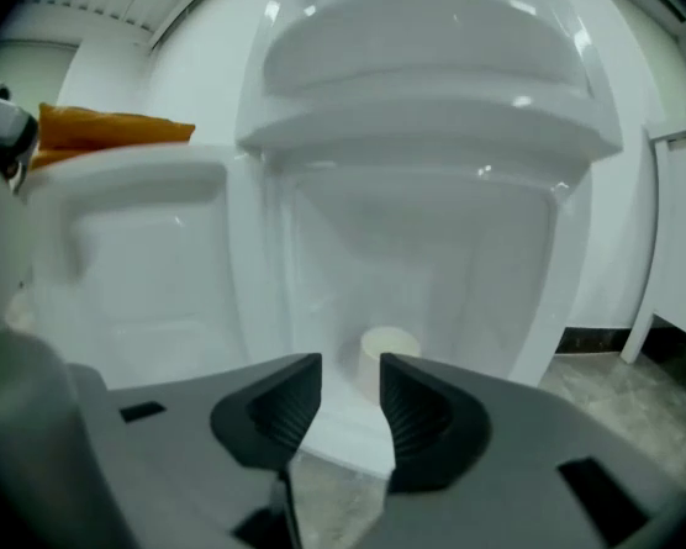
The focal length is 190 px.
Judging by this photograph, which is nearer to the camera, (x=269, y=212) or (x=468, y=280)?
(x=269, y=212)

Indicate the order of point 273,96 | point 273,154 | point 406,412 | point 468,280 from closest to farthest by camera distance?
point 406,412, point 273,96, point 273,154, point 468,280

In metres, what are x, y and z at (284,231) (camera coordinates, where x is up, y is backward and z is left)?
(0.046, -0.191, 0.063)

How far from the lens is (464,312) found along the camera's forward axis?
0.28 meters

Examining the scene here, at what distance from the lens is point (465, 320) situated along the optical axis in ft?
0.93

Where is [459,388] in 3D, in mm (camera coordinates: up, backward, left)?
(-45, -60, -45)

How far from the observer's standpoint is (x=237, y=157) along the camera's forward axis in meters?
0.14

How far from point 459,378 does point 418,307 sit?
0.26 metres

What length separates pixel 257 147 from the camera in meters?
0.14

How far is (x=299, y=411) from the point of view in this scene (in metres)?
0.09

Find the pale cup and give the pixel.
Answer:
(389, 346)

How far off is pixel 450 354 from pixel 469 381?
0.30 meters

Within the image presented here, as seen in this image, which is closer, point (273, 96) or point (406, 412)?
point (406, 412)

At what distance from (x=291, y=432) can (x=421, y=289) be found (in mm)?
281

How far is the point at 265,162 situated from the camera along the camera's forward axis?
0.513ft

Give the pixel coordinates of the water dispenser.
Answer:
(442,109)

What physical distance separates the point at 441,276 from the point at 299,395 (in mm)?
276

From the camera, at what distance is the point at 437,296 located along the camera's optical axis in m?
0.29

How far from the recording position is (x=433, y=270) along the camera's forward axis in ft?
0.94
